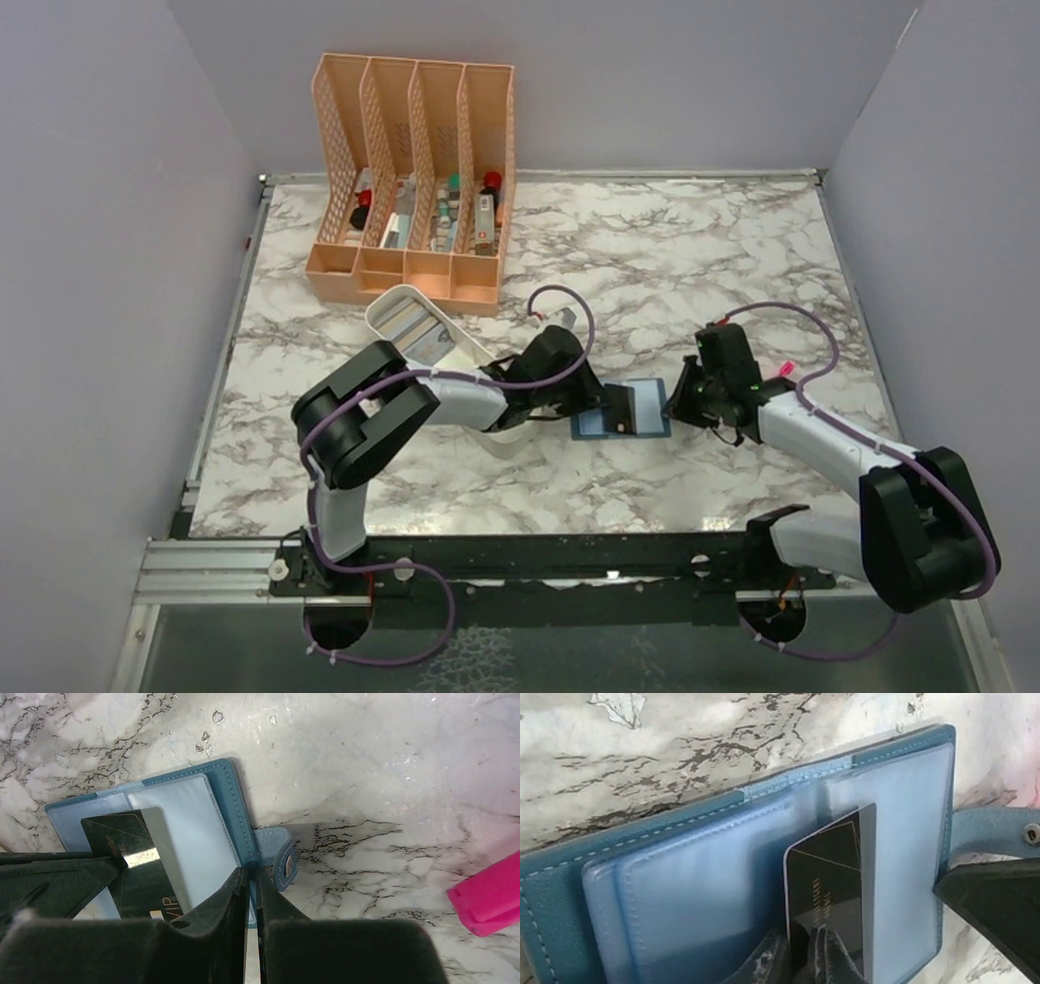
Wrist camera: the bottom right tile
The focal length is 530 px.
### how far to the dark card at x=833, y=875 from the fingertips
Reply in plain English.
Estimated at 0.8 inches.

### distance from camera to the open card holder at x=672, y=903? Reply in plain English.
That's 4.8 inches.

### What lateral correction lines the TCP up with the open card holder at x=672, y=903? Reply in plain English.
1.1 inches left, roughly.

